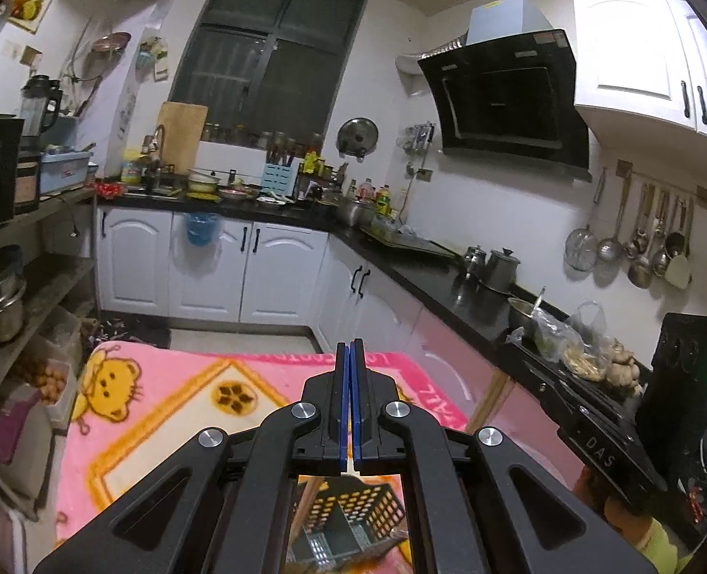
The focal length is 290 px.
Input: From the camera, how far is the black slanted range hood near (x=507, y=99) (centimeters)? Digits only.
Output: 94.5
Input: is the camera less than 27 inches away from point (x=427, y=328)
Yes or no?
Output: no
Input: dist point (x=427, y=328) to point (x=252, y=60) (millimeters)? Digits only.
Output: 2071
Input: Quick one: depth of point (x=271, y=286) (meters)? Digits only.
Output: 1.565
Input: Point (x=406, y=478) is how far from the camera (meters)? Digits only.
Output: 0.064
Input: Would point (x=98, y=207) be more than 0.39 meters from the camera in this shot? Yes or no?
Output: yes
